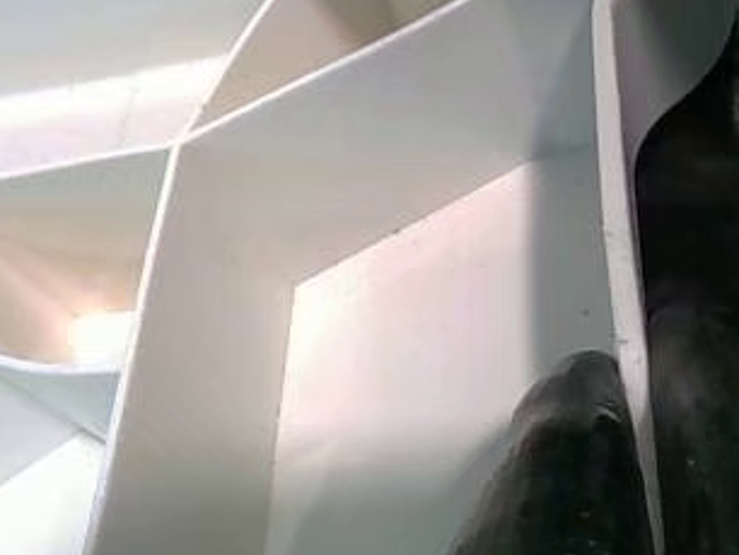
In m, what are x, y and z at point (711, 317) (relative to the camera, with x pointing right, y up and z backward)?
(0.031, -0.004, -0.086)

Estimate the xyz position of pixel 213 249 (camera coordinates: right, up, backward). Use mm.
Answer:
(-22, 4, -149)

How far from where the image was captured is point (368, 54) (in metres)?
0.139

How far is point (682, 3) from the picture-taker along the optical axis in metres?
0.141

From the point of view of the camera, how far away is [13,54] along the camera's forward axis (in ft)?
0.722

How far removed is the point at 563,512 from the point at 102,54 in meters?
0.178

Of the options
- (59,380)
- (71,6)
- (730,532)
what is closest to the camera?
(730,532)

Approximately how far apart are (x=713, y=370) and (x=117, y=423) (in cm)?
7.4

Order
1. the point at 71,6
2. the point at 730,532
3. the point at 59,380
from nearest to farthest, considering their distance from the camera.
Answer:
the point at 730,532 → the point at 59,380 → the point at 71,6

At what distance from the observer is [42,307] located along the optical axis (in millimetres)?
170

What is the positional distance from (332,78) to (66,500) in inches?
3.11

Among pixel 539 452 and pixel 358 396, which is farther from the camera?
pixel 358 396

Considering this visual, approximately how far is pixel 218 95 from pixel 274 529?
0.218 feet

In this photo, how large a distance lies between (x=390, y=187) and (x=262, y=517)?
0.172 ft

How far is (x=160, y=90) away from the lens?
0.705 ft

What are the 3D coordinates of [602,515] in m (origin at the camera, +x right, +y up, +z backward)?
(0.016, -0.016, -0.065)

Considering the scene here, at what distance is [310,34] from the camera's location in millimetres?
170

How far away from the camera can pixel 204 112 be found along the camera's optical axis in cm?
15.5

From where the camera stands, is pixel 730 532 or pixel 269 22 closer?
pixel 730 532

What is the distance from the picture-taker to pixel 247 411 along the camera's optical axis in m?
0.146

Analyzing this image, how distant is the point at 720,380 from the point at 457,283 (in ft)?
0.253

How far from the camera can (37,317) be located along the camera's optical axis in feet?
0.549
